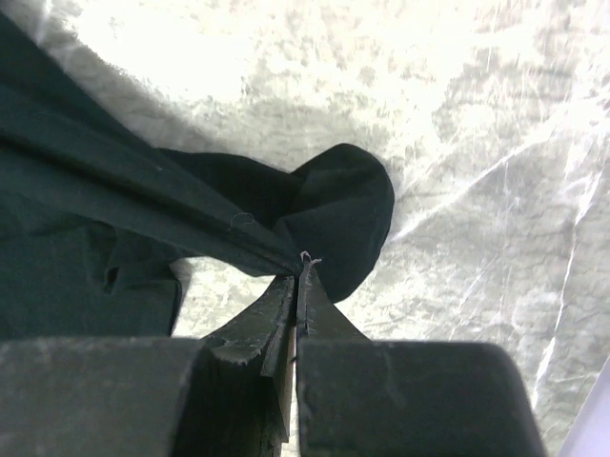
Tell me the distance from the viewpoint to point (447, 268).
24.0 centimetres, roughly.
Find the distance between point (293, 208) and the camera.
It's about 21.5 centimetres away.
Along the viewing direction, how far away is point (88, 171)?
Looks like 20.2 centimetres.
how far away is point (88, 171) from point (364, 25)
They're about 17.2 centimetres apart.
How far do you reckon point (293, 208) is from point (95, 95)?
Around 13.9 centimetres, point to point.
Estimate the camera's range to point (95, 95).
About 22.5 centimetres.
